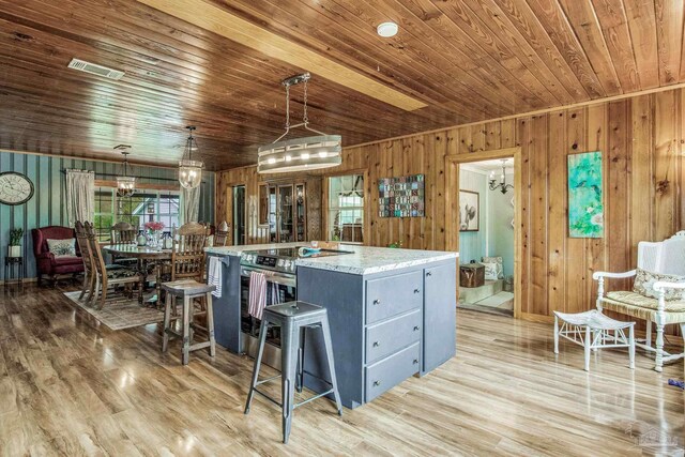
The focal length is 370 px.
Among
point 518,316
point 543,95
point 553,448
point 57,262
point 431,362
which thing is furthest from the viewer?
point 57,262

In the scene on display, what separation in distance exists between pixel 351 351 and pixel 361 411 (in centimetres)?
38

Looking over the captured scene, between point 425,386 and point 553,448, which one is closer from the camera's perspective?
point 553,448

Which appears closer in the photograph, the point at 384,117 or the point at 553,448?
the point at 553,448

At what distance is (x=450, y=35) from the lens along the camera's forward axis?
2.59 m

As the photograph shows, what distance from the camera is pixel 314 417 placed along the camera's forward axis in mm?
2275

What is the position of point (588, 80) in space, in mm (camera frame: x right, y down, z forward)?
(2265, -1362, 3430)

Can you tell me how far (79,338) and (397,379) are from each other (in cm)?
318

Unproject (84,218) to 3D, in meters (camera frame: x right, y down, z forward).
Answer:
(-5.31, -0.20, 7.64)

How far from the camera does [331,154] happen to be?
266 cm

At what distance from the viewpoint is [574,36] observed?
8.59 ft

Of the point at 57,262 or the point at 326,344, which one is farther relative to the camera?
the point at 57,262

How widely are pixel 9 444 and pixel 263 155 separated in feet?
7.44

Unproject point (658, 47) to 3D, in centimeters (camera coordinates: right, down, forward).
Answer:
(236, -135, 278)

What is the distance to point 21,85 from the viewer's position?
348 centimetres

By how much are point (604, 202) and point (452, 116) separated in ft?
6.25

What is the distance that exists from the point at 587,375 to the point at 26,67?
517cm

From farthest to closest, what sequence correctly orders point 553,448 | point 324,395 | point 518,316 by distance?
point 518,316 > point 324,395 > point 553,448

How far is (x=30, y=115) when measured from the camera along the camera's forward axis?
14.6 ft

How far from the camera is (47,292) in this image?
19.7 feet

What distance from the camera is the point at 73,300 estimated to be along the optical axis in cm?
541

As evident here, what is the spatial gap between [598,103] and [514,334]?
262 centimetres

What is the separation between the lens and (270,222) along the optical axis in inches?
289
